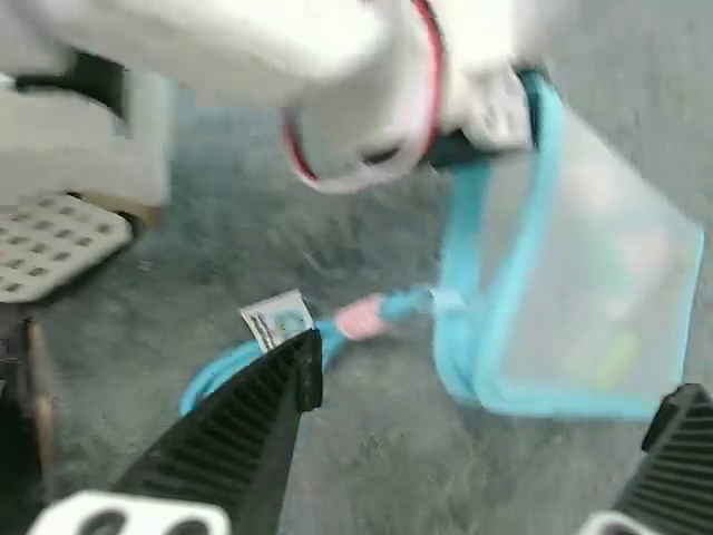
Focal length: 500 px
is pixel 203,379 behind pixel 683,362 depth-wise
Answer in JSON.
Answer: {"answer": false}
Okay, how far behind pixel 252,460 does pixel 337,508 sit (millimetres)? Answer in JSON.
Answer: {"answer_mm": 160}
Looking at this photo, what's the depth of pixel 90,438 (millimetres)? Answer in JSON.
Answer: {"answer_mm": 223}
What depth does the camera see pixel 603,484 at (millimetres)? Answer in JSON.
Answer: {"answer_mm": 292}
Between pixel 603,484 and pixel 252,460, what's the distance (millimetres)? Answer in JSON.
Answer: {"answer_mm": 272}
